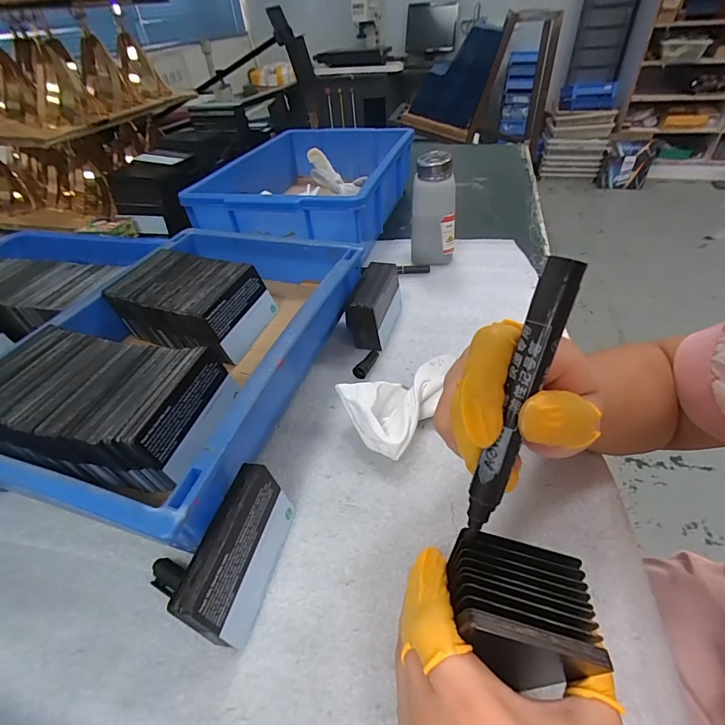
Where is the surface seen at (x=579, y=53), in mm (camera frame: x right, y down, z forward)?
(1166, -1658, 2176)

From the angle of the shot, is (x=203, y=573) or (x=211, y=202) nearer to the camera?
(x=203, y=573)

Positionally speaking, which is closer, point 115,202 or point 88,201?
point 115,202

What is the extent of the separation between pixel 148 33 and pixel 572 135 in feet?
7.591

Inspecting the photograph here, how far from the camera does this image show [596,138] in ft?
7.586

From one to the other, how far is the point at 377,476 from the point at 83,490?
0.181 meters

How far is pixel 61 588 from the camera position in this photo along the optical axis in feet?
0.824

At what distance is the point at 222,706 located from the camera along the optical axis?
206mm

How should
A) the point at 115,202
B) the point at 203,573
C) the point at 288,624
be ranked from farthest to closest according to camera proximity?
the point at 115,202 > the point at 288,624 > the point at 203,573

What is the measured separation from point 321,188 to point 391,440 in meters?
0.489

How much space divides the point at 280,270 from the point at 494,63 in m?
1.544

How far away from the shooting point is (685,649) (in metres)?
0.285

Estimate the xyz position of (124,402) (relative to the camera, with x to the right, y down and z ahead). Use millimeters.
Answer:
(-149, 25, 254)

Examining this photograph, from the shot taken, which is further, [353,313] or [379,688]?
[353,313]

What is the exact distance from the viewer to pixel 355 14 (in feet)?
7.249

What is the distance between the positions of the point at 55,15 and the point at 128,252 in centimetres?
45.5

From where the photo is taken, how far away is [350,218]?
473 millimetres

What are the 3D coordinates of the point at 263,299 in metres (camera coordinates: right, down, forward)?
(-0.095, -0.060, 0.390)

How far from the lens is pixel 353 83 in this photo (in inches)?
93.34

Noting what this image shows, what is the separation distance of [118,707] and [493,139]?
2.931 metres

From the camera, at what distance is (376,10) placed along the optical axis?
224.3 cm

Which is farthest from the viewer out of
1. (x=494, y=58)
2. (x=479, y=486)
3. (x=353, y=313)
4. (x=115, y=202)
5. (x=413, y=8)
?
(x=413, y=8)

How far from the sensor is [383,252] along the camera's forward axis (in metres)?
0.565
